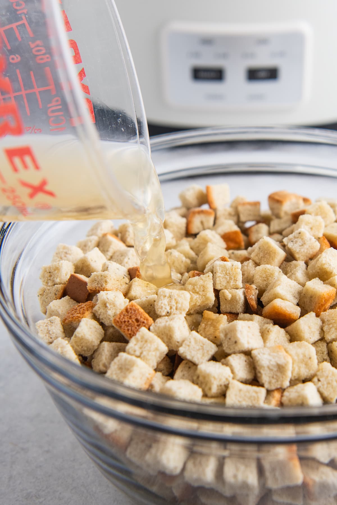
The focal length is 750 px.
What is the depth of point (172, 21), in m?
0.434
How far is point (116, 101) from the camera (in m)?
0.346
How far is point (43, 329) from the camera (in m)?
0.317
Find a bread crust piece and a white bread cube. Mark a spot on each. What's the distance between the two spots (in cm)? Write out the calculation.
Bread crust piece: pixel (132, 320), depth ≈ 31.2 cm
White bread cube: pixel (131, 371), depth ≈ 28.7 cm
Difference across the image ≈ 1.7 cm
Depth difference = 31.2 - 28.7 = 2.5 cm
Straight-line distance = √(difference across the image² + depth difference²) = √(1.7² + 2.5²) = 3.0 cm
